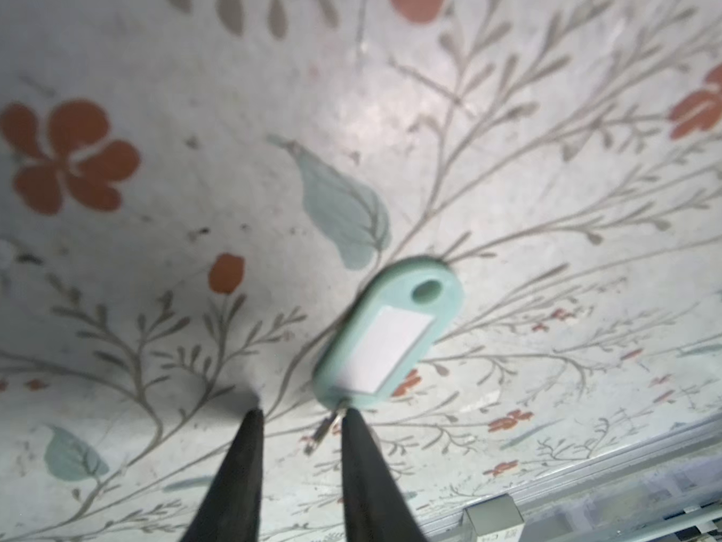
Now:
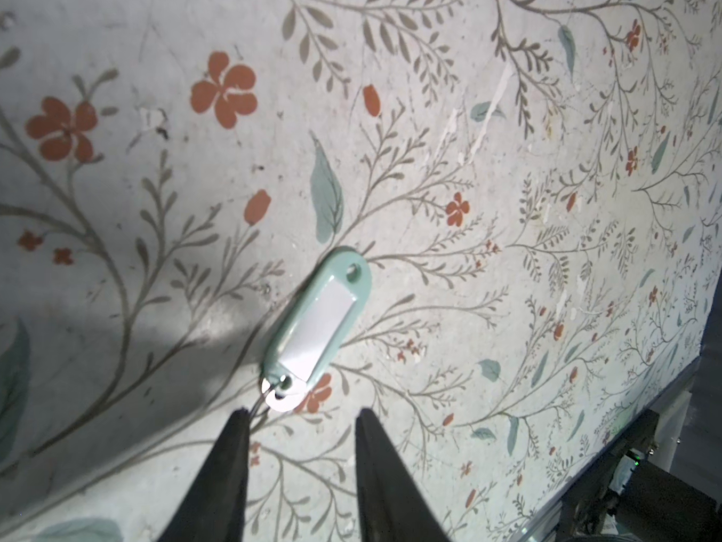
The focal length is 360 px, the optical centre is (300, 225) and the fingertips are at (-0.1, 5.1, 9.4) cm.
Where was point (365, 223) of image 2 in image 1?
[443, 217]
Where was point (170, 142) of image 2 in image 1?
[47, 264]
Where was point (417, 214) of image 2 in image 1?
[579, 155]
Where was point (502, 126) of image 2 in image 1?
out of view
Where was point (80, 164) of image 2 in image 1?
out of view
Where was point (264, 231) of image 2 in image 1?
[253, 292]
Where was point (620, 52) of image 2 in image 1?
out of view
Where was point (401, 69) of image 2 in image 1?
out of view
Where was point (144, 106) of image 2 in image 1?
out of view
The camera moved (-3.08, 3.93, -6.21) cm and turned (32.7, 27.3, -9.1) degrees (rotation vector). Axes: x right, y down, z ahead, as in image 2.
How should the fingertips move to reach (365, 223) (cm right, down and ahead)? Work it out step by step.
In image 1: (443, 217)
Lens distortion: small
Without the rotation = (443, 217) rotated by (-32.7, -27.3, 9.1) degrees = (250, 453)
Disparity in y = 453 − 223 = 230 px
Pixels from centre = 453 − 225 = 228 px
Depth = (focal length × move down − pixels from centre × move ahead) / disparity = (360 × 3.93 − 228 × (-6.21)) / 230 = (1414.8 − (-1415.88)) / 230 = 2830.68 / 230 = 12.3 cm
Right of the camera = (x − centre x) × depth / focal length = (365 − 300) × 12.3 / 360 = 2.2 cm
Down from the camera = (y − centre y) × depth / focal length = (223 − 225) × 12.3 / 360 = -0.1 cm
From the fingertips = (right, down, depth) − fingertips = (2.2, -0.1, 12.3) − (-0.1, 5.1, 9.4) = (2.3, -5.2, 2.9) cm
Is that point where the fingertips would close? no
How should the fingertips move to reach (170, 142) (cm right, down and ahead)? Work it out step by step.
In image 1: (47, 264)
Lens distortion: small
Without the rotation = (47, 264) rotated by (-32.7, -27.3, 9.1) degrees = (-677, 563)
Disparity in x = -677 − 170 = -847 px
Pixels from centre = -677 − 300 = -977 px
Depth = (focal length × move right − pixels from centre × move ahead) / disparity = (360 × (-3.08) − (-977) × (-6.21)) / (-847) = (-1108.8 − 6067.17) / (-847) = -7175.97 / (-847) = 8.5 cm
Right of the camera ≈ -3.1 cm
Down from the camera ≈ -1.8 cm
From the fingertips = (right, down, depth) − fingertips = (-3.1, -1.8, 8.5) − (-0.1, 5.1, 9.4) = (-3.0, -6.9, -0.9) cm
Is that point where the fingertips would close? no
